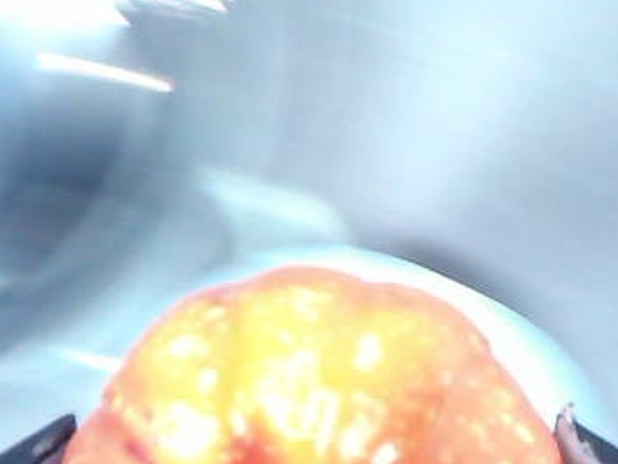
**How far does the camera sit from the spot at pixel (490, 383)?
(a) 189 millimetres
(b) 112 millimetres
(c) 542 millimetres
(d) 320 millimetres**
(b) 112 millimetres

**Estimate, in the real 3D scene, the distance from the spot at pixel (203, 314) to the spot at pixel (490, 383).
(a) 28 millimetres
(b) 19 millimetres
(c) 13 millimetres
(d) 40 millimetres**
(d) 40 millimetres

**What distance is the spot at pixel (557, 374) from the camera at?
(a) 719 millimetres
(b) 348 millimetres**
(b) 348 millimetres

**Need depth of the spot at pixel (203, 314) from the camera.
(a) 220 millimetres
(b) 110 millimetres**
(b) 110 millimetres

**Is the spot at pixel (383, 348) set back farther from the camera than the spot at pixel (319, 55)?
(a) No
(b) Yes**
(a) No

**How far is the spot at pixel (459, 78) to the spot at pixel (319, 55)?
(a) 65 millimetres
(b) 107 millimetres
(c) 40 millimetres**
(a) 65 millimetres

**What is the depth value of the spot at pixel (484, 40)?
(a) 385 millimetres
(b) 127 millimetres
(c) 73 millimetres
(d) 221 millimetres**
(a) 385 millimetres

